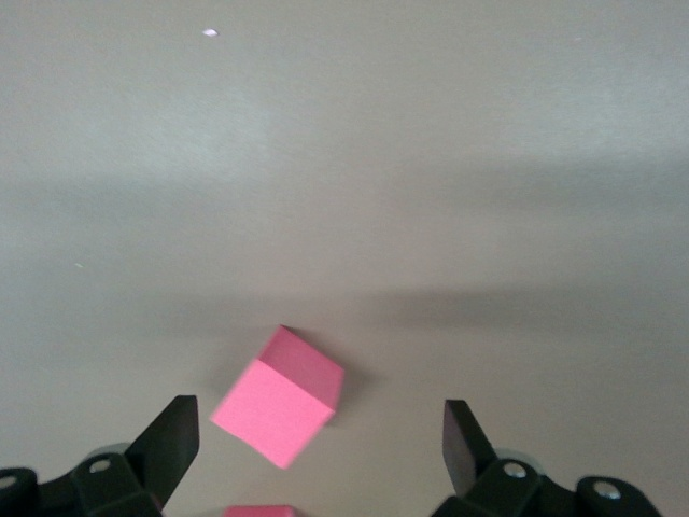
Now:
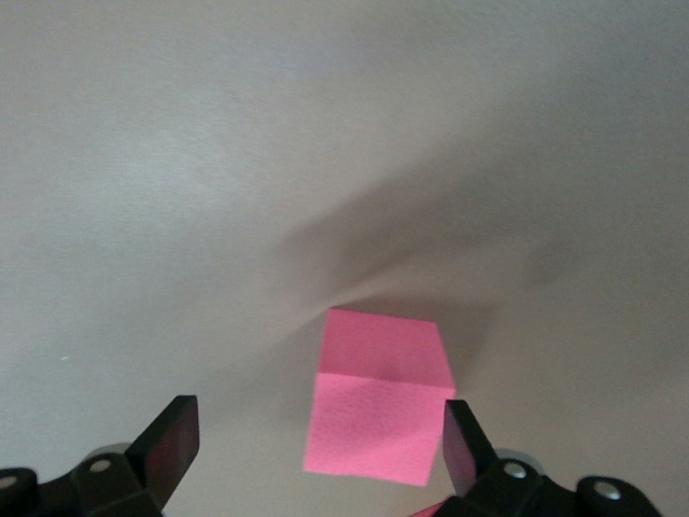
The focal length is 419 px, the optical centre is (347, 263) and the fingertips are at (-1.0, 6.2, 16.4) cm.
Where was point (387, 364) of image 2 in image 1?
[301, 377]
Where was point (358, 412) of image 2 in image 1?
[269, 397]
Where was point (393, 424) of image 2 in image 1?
[286, 417]
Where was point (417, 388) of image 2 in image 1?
[313, 400]
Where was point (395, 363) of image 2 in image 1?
[307, 379]
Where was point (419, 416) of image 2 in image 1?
[303, 418]
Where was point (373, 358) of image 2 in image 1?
[294, 368]
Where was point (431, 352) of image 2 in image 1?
[331, 385]
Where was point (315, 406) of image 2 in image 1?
[243, 379]
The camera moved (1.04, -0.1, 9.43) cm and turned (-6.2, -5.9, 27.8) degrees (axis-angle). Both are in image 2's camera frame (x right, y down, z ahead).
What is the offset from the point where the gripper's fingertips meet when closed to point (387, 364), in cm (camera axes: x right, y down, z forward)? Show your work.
Same point in image 1: (301, 377)
Lens distortion: small
Corrected for the turn = (301, 377) rotated by (6.2, 5.9, -27.8) degrees = (390, 329)
Disparity in y = 329 - 364 = -35 px
Pixels from centre = 329 - 263 = 66 px
Depth = (focal length × move down - pixels from centre × move ahead) / disparity = (419 × (-0.1) - 66 × 9.43) / (-35) = (-41.9 - 622.38) / (-35) = -664.28 / (-35) = 19.0 cm
Right of the camera = (x - centre x) × depth / focal length = (387 - 347) × 19.0 / 419 = 1.8 cm
Down from the camera = (y - centre y) × depth / focal length = (364 - 263) × 19.0 / 419 = 4.6 cm
From the fingertips = (right, down, depth) - fingertips = (1.8, 4.6, 19.0) - (-1.0, 6.2, 16.4) = (2.8, -1.6, 2.6) cm
If I closed now, would that point be between the fingertips? no
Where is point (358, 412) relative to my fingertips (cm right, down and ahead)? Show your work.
Same point in image 1: (269, 397)
Lens distortion: small
Corrected for the turn = (269, 397) rotated by (6.2, 5.9, -27.8) degrees = (371, 359)
Disparity in y = 359 - 412 = -53 px
Pixels from centre = 359 - 263 = 96 px
Depth = (focal length × move down - pixels from centre × move ahead) / disparity = (419 × (-0.1) - 96 × 9.43) / (-53) = (-41.9 - 905.28) / (-53) = -947.18 / (-53) = 17.9 cm
Right of the camera = (x - centre x) × depth / focal length = (358 - 347) × 17.9 / 419 = 0.5 cm
Down from the camera = (y - centre y) × depth / focal length = (412 - 263) × 17.9 / 419 = 6.4 cm
From the fingertips = (right, down, depth) - fingertips = (0.5, 6.4, 17.9) - (-1.0, 6.2, 16.4) = (1.5, 0.2, 1.5) cm
If I closed now, would that point be between the fingertips? maybe
